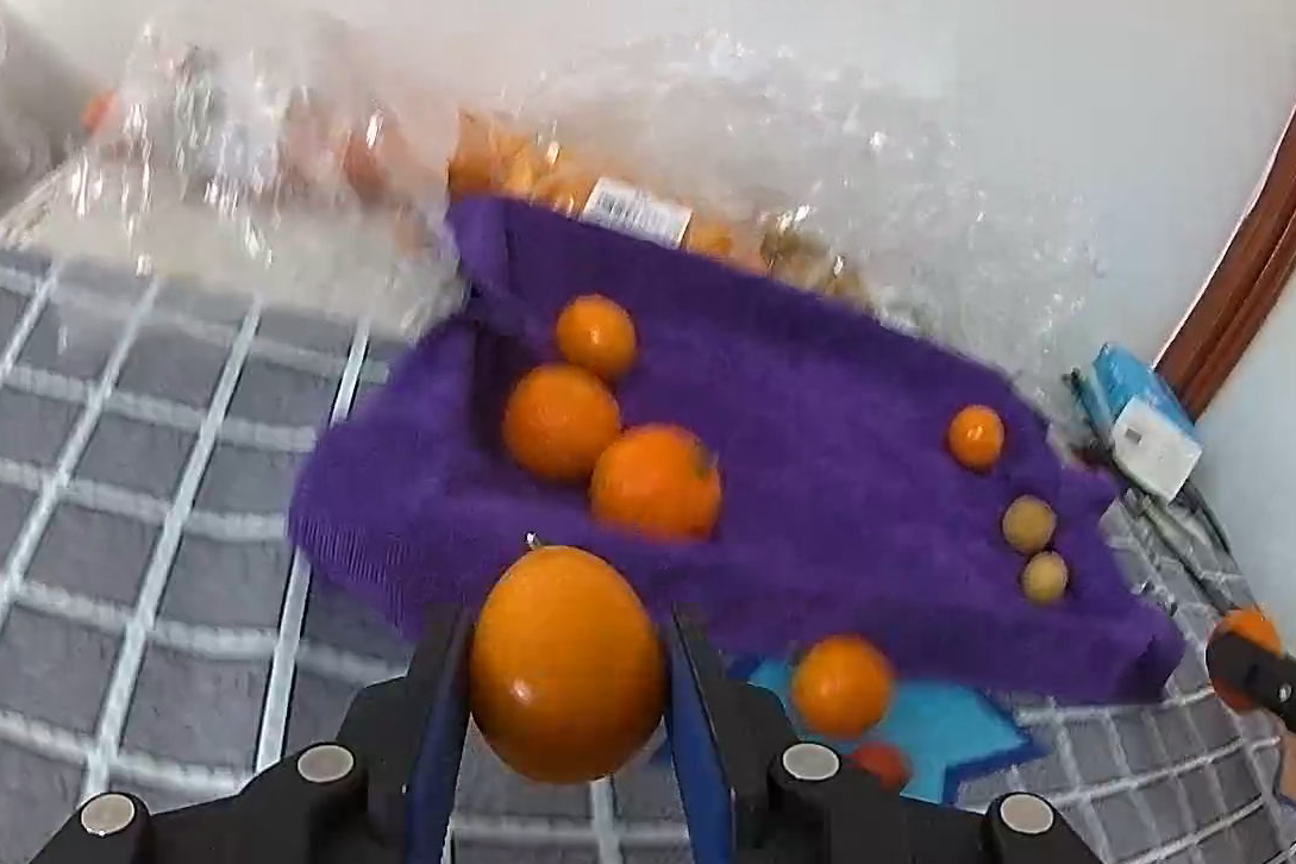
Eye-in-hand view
farther from camera: the purple cloth or the grey checked bed cover? Format: JSON
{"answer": "purple cloth"}

Can you tell whether the smooth orange is broader than 10 millimeters? Format: JSON
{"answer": true}

